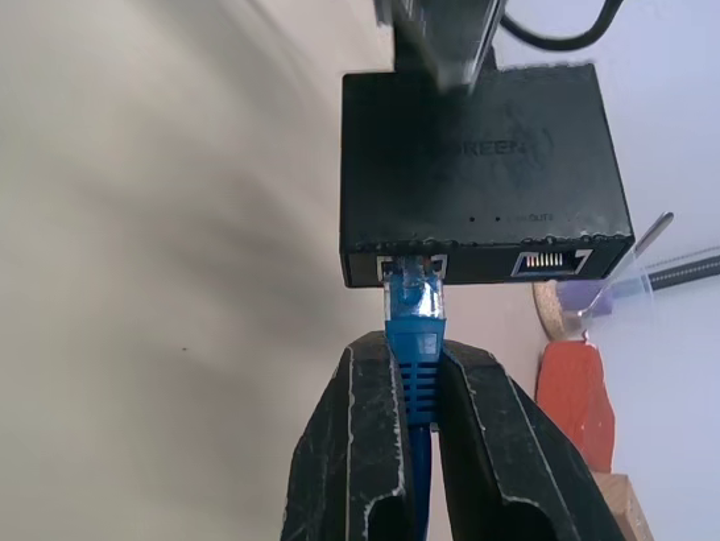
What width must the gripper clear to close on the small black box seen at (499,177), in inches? 2.3 inches
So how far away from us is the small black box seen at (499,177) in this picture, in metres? 0.111 metres
